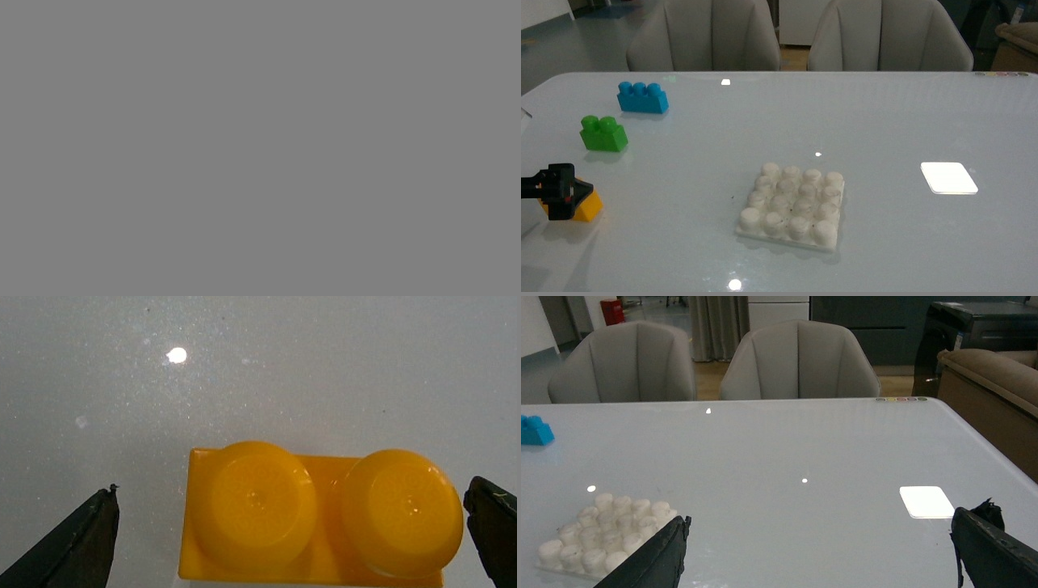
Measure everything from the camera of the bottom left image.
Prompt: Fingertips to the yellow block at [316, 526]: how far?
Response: 13 millimetres.

